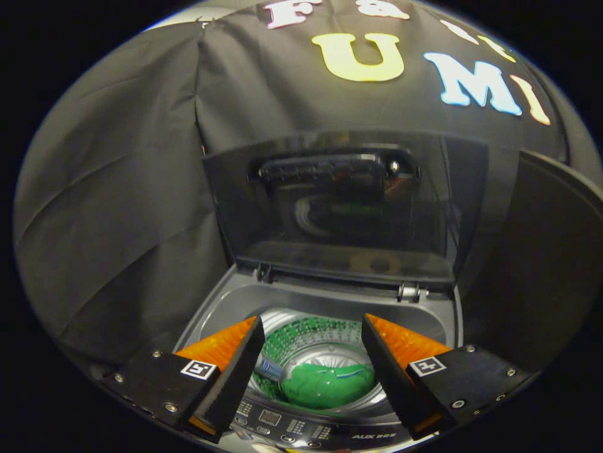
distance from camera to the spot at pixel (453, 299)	23 centimeters
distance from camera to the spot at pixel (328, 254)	30 centimeters
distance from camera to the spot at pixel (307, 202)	25 centimeters
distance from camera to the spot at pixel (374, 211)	23 centimeters
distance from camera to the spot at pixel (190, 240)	63 centimeters
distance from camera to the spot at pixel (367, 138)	18 centimeters
